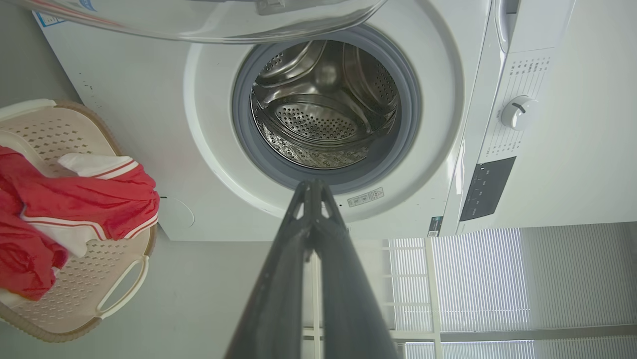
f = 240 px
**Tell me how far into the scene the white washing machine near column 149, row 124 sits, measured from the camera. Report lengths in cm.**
Approx. 46.9 cm.

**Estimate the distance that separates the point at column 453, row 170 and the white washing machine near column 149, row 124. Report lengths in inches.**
Approx. 23.6 in.

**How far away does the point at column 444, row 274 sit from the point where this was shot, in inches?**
Approx. 83.5 in.

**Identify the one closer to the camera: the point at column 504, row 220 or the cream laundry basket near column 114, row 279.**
The cream laundry basket near column 114, row 279.

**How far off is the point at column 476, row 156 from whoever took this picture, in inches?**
Approx. 18.1 in.

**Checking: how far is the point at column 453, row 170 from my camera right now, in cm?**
Approx. 47.6 cm.

